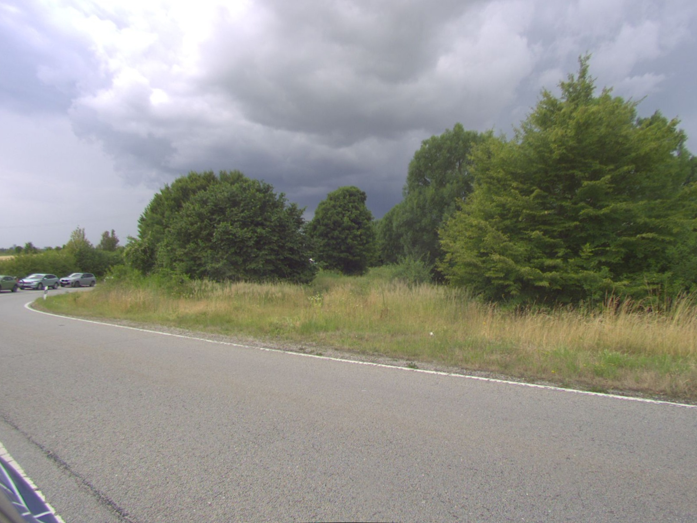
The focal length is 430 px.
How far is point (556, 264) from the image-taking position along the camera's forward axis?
1102cm

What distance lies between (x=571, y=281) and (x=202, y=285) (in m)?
16.5

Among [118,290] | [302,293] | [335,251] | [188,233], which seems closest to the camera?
[302,293]

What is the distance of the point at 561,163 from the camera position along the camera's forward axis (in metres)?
11.3

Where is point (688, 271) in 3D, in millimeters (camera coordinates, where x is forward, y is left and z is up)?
(10842, -8516, -238)

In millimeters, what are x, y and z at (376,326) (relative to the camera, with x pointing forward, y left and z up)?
(10902, -704, -1588)

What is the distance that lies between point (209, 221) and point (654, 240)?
1999 cm

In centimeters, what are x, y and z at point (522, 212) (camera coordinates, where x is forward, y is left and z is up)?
(1269, -509, 139)

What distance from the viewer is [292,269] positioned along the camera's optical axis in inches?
1017

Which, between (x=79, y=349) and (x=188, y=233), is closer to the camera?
(x=79, y=349)

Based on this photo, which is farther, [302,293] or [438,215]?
[438,215]

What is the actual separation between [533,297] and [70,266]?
65908 millimetres

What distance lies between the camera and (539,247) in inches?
476

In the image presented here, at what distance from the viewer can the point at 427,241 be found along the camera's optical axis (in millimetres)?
23735

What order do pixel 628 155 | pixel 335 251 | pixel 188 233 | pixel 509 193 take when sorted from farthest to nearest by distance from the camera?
pixel 335 251 > pixel 188 233 > pixel 509 193 > pixel 628 155

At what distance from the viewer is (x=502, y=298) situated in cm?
1316

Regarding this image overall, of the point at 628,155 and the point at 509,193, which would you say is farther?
the point at 509,193

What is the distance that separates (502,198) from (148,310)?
1303cm

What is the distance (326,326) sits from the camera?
10.4 metres

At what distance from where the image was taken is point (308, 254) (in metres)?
25.3

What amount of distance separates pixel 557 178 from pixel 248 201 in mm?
16532

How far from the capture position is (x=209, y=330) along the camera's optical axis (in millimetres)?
11728

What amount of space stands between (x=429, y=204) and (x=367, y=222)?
26341 millimetres
